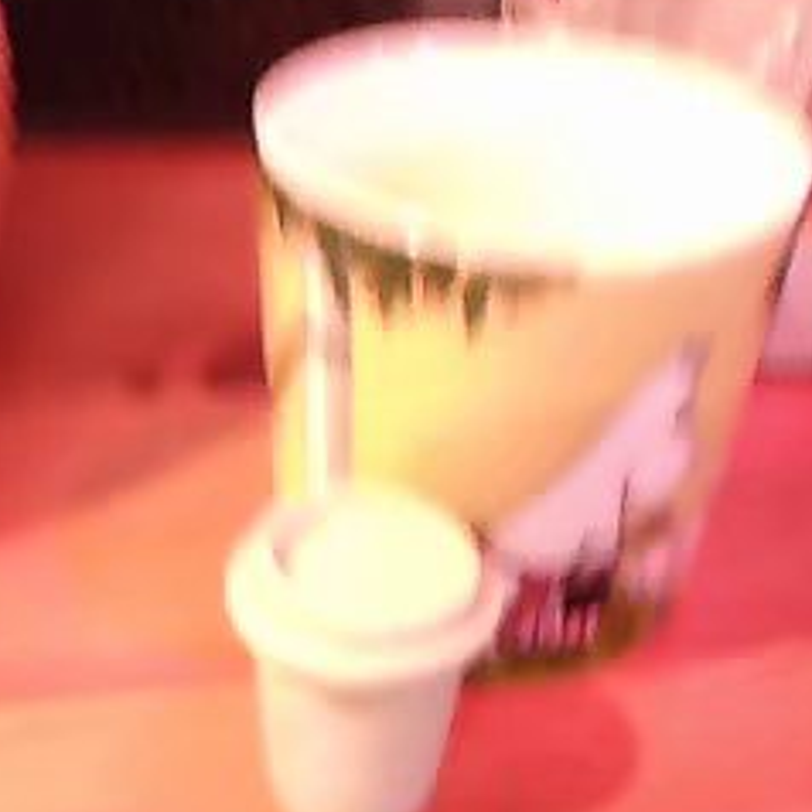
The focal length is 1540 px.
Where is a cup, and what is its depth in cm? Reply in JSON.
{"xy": [482, 322], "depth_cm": 20.4}
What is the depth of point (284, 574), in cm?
20.5
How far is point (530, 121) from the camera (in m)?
0.26
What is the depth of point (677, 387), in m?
0.22
